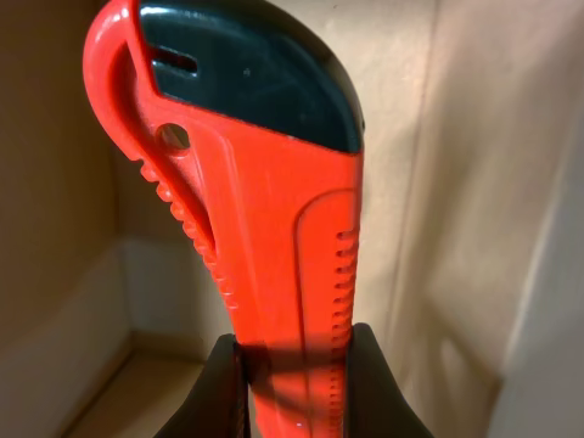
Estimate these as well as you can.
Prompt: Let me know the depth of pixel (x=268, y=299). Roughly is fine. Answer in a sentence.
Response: The camera is separated from pixel (x=268, y=299) by 7cm.

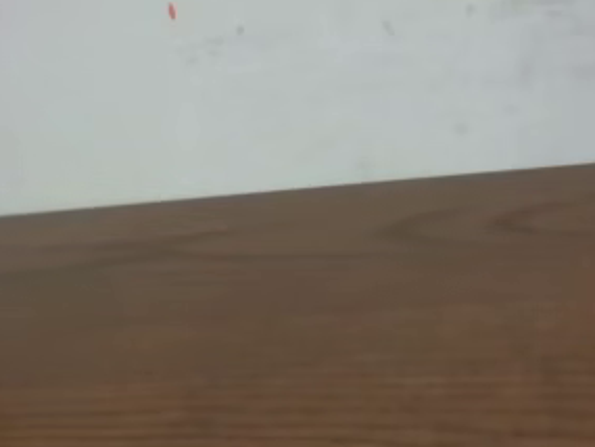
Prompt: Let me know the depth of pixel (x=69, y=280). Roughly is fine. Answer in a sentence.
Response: The camera is separated from pixel (x=69, y=280) by 56cm.

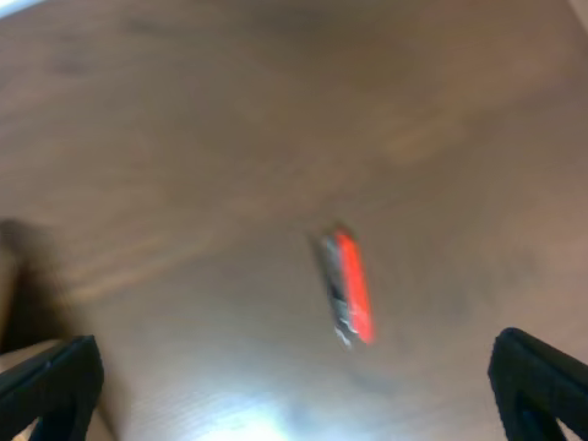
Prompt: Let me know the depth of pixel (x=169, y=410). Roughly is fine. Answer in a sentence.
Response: The camera is separated from pixel (x=169, y=410) by 41cm.

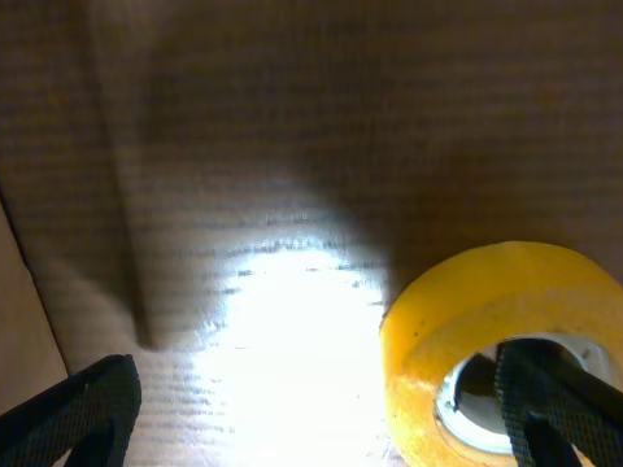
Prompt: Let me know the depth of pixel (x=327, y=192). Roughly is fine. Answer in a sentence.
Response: The camera is separated from pixel (x=327, y=192) by 9cm.

